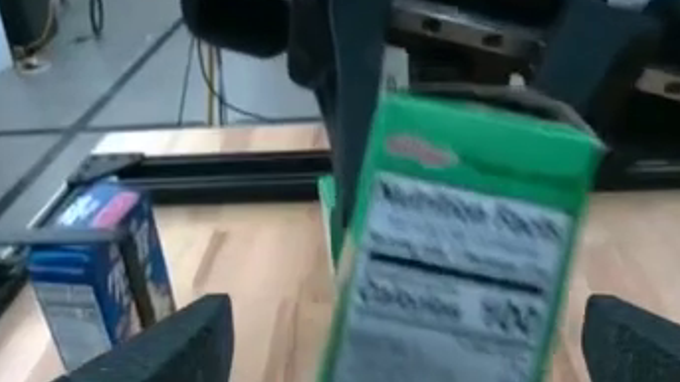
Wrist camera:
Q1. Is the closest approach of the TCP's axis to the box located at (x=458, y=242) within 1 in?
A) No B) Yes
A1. B

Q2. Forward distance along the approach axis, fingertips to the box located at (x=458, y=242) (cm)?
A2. 1.0 cm

